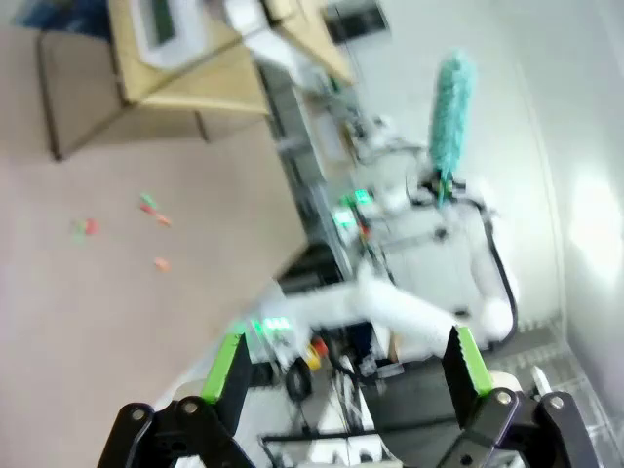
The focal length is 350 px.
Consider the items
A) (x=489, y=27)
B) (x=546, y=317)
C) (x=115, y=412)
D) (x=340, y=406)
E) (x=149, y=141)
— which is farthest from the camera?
(x=546, y=317)

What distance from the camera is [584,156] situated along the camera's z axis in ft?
7.076

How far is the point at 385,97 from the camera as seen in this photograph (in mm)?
3416

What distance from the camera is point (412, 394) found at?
10.178ft

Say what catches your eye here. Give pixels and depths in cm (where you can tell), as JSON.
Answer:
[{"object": "duster", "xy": [450, 107], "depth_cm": 64.2}, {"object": "shelf", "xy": [185, 68]}]

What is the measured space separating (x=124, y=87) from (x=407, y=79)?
352.8 centimetres

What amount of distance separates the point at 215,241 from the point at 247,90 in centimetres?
30.2

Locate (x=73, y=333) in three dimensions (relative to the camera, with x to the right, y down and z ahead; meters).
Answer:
(-0.291, 0.115, 0.351)

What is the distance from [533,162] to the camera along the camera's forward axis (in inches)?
124.17

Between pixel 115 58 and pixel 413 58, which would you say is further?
pixel 413 58

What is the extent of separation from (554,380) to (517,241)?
1599 mm

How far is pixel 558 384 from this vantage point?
7.948 ft

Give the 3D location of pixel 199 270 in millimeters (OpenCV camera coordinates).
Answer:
(-206, 57, 624)

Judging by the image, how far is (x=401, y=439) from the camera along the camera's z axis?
254.3 cm

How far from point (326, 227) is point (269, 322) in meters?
1.103

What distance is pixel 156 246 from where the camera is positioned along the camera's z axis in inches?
21.01

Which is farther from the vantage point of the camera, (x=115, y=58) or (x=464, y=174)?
(x=464, y=174)

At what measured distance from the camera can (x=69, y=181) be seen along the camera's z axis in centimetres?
39.1
